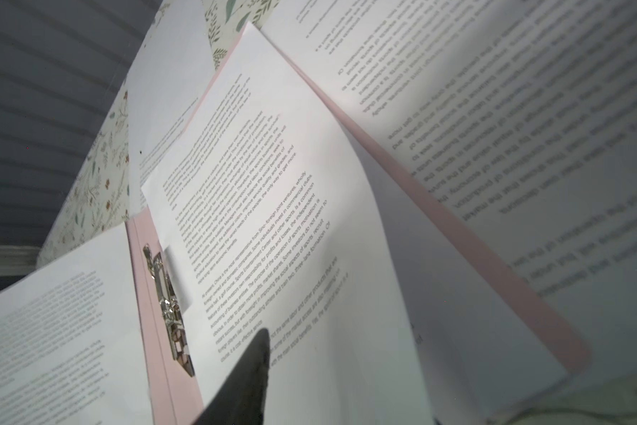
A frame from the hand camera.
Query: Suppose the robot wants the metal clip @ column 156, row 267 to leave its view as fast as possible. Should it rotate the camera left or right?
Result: Right.
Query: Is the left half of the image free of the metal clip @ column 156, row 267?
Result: No.
